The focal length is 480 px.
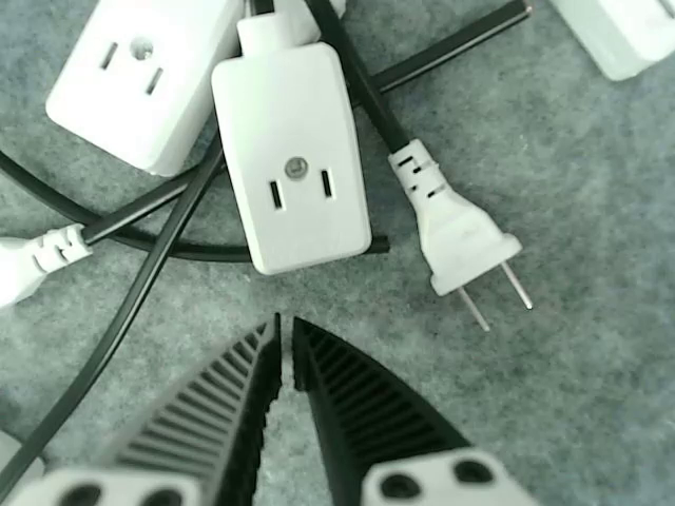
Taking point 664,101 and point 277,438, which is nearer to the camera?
point 664,101

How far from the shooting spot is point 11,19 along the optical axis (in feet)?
0.434

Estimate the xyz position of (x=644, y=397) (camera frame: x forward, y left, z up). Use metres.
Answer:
(0.136, -0.088, -0.041)

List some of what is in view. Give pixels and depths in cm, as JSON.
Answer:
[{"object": "loose plug", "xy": [457, 231], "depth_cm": 12.1}]

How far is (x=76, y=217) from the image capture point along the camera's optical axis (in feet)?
0.445

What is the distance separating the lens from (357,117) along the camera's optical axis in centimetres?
12.9

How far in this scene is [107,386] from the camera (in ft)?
0.485

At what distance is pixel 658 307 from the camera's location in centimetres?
13.1

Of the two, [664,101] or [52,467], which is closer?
[664,101]

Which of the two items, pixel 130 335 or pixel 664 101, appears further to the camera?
pixel 130 335

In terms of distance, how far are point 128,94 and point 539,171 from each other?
4.14 inches

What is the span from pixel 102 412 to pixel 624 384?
15.6 cm

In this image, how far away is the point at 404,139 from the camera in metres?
0.122

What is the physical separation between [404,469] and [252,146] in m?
0.071

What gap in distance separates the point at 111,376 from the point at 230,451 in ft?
0.274

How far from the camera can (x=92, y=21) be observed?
0.365ft

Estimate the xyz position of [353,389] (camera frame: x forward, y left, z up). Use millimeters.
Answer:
(99, -4, -28)

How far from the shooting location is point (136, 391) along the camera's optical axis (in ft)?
0.484
